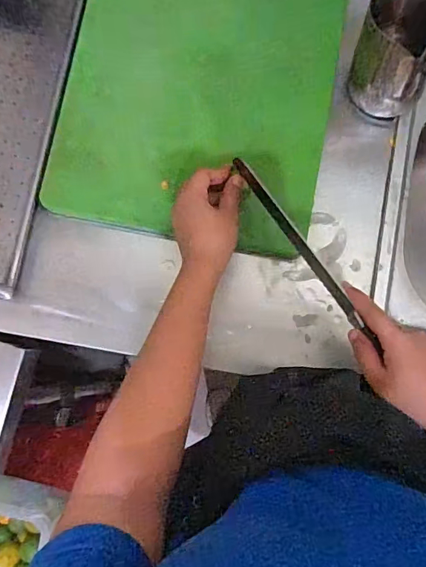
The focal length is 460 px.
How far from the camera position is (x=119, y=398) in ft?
1.216

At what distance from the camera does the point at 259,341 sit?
0.496 metres

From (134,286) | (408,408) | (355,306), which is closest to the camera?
(408,408)

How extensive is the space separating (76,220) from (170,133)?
137mm

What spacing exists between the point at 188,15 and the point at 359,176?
0.247 meters

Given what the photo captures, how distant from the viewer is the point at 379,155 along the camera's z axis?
52.7 centimetres

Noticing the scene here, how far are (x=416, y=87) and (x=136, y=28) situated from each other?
0.995 ft

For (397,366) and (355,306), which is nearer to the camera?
(397,366)

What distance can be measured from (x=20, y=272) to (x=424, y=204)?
571 mm

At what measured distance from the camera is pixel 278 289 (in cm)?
50.4

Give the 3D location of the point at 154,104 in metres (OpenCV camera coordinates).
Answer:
(-0.060, -0.186, 0.506)

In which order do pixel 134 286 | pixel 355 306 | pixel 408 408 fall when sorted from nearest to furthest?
pixel 408 408, pixel 355 306, pixel 134 286

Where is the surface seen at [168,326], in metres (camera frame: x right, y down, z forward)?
(-0.038, 0.038, 0.401)

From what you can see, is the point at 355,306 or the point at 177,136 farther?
the point at 177,136

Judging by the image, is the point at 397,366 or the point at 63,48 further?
the point at 63,48

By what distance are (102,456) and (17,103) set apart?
40.3 cm

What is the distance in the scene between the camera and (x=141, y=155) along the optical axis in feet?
1.680

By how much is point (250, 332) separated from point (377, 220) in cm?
19.1

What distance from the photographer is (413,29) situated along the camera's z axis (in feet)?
1.491

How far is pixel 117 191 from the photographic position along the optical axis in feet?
1.686

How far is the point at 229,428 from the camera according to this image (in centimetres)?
37.8

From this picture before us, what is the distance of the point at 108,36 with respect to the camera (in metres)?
0.526

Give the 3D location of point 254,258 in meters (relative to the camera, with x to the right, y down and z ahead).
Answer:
(0.047, -0.027, 0.511)
